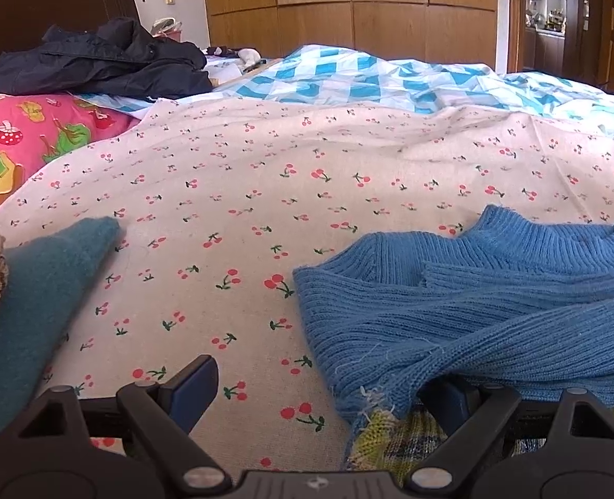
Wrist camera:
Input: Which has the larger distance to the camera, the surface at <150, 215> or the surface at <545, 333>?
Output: Probably the surface at <150, 215>.
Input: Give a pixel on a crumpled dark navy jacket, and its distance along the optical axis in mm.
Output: <106, 62>, 550 mm
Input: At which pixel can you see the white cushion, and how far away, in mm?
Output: No white cushion in view, so I can't say.
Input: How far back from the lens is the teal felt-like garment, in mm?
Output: The camera is 170 mm from the teal felt-like garment.
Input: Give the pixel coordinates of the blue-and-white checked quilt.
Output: <392, 78>
